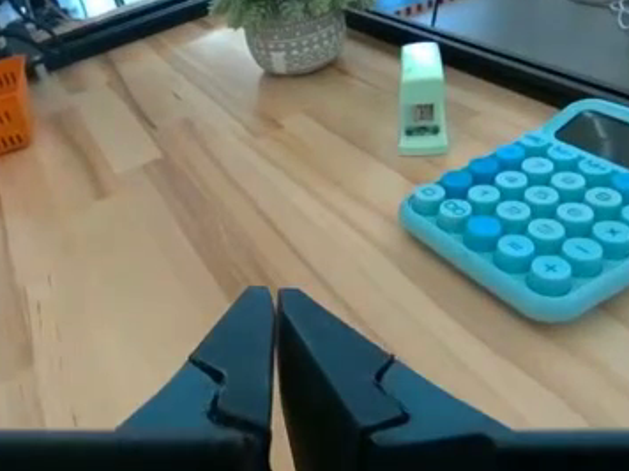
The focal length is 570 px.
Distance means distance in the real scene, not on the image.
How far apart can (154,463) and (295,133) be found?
1.421ft

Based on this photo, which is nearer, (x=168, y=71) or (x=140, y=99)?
(x=140, y=99)

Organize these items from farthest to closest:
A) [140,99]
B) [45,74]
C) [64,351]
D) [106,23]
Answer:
[106,23]
[45,74]
[140,99]
[64,351]

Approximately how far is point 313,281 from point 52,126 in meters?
0.356

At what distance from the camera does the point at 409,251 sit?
0.336 m

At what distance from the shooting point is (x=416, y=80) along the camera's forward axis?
38.4cm

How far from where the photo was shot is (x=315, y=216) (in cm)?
37.0

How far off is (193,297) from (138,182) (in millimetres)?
146

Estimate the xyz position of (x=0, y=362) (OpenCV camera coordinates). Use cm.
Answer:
(-17.5, 7.2, 29.9)

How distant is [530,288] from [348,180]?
152mm

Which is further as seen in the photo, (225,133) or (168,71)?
(168,71)

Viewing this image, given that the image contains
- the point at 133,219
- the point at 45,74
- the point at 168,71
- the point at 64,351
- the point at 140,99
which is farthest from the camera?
the point at 45,74

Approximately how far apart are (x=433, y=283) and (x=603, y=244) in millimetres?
79

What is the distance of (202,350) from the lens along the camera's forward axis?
7.6 cm

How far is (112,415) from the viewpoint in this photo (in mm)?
267

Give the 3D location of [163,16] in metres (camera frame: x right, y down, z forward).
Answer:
(-0.195, -0.283, 0.706)

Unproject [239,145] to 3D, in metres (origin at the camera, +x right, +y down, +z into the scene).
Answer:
(-0.061, -0.072, 0.453)

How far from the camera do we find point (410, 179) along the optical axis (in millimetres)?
389

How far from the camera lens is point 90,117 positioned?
535mm

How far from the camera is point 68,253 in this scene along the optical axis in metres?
0.370

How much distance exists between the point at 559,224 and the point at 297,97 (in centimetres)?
26.9

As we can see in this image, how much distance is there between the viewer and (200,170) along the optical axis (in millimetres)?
431
